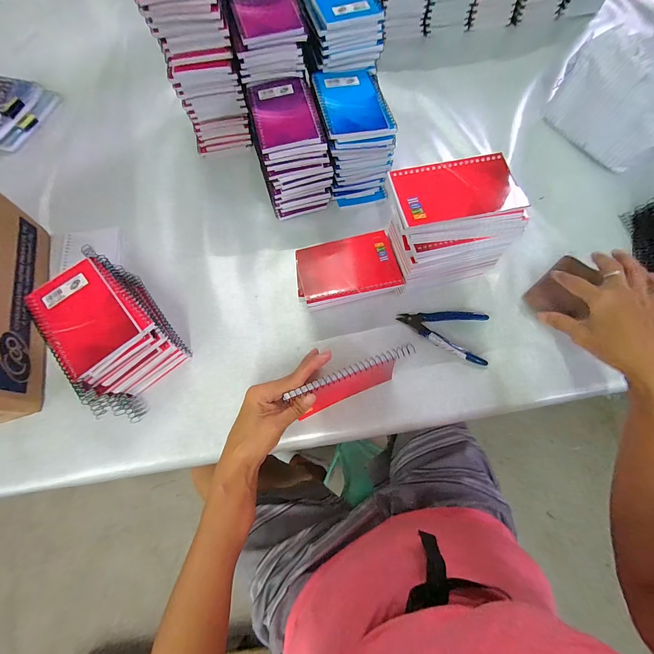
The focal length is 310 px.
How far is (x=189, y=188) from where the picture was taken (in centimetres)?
54.2

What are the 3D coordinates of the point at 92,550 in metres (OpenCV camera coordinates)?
(-0.846, 0.807, 1.106)

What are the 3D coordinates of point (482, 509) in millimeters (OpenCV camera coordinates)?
(235, 276, 463)

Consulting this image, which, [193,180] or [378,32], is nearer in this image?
[378,32]

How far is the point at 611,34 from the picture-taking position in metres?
0.46

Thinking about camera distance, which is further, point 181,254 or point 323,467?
point 323,467

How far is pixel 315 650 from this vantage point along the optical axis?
0.34m

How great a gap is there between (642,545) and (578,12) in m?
0.99

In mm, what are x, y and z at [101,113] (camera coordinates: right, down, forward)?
(-465, -441, 633)

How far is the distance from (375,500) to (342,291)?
0.33 metres

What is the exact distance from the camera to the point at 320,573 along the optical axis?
426mm

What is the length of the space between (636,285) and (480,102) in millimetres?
489

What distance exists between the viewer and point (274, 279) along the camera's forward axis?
1.510ft

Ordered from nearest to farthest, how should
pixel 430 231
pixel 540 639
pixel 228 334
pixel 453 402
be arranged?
pixel 540 639 → pixel 430 231 → pixel 453 402 → pixel 228 334

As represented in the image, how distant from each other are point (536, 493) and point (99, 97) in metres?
1.68

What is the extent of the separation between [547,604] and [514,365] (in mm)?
274

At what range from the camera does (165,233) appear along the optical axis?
503 mm

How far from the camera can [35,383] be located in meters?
0.40

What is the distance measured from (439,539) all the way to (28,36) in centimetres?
143.6

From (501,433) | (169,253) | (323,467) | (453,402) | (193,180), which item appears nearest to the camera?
(453,402)

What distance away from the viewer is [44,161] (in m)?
0.57

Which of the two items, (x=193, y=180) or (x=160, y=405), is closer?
(x=160, y=405)

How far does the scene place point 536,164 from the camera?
531 millimetres
